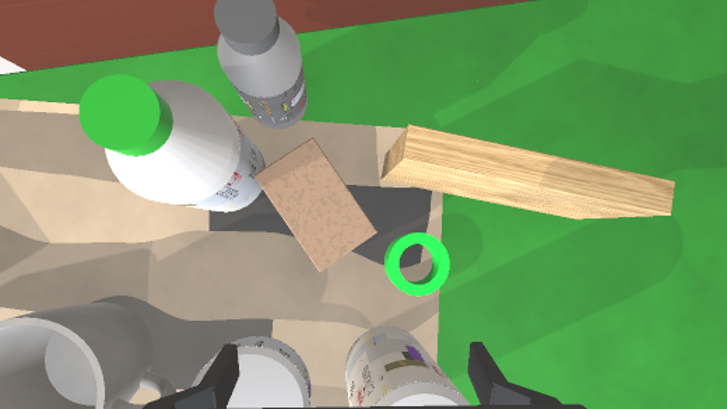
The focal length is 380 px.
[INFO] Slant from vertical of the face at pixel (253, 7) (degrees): 90
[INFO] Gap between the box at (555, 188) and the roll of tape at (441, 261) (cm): 3.7
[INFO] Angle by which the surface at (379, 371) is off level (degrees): 90
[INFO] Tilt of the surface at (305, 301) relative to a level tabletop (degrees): 0
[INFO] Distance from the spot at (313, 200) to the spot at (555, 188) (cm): 15.4
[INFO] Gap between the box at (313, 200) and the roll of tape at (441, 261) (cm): 2.0
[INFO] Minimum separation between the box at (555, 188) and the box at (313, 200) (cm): 3.2
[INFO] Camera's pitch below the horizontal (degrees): 83
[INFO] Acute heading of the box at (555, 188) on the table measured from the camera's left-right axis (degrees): 11
